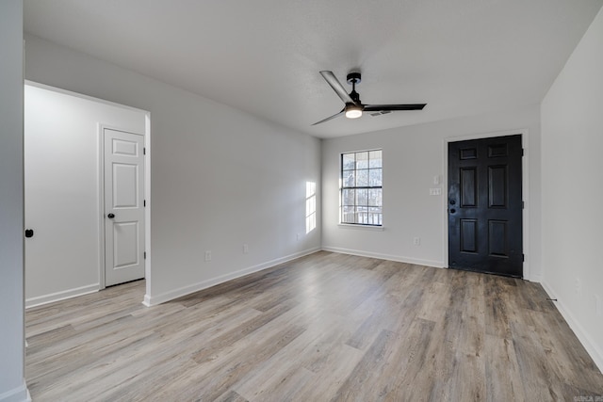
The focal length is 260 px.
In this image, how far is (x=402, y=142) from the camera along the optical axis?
4.59m

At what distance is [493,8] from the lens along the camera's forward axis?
1.71m

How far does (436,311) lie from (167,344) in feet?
8.35

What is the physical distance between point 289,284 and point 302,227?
177 cm

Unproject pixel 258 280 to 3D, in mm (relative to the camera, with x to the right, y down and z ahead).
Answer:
(-609, 1124, 3629)

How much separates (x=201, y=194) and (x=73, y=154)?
60.2 inches

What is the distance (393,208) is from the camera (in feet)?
15.5

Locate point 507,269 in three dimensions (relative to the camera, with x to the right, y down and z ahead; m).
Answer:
(3.02, 1.01, 3.75)

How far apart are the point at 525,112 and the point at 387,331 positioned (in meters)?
3.67

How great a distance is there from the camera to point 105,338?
213 centimetres

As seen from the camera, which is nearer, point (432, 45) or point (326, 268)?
point (432, 45)

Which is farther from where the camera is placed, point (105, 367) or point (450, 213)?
point (450, 213)

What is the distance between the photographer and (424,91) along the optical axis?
10.1 feet

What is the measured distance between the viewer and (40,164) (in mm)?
2820

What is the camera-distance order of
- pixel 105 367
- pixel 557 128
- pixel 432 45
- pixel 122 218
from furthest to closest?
pixel 122 218, pixel 557 128, pixel 432 45, pixel 105 367

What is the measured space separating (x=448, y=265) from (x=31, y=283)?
18.1 feet

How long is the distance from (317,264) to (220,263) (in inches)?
67.6

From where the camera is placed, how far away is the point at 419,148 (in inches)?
175

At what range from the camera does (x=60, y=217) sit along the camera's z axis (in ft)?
9.76

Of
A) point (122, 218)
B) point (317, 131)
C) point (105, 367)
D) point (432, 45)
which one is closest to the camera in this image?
point (105, 367)

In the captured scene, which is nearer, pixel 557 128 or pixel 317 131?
pixel 557 128

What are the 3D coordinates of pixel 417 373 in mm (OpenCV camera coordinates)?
(781, 1157, 1715)

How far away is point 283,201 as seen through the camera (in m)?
4.57
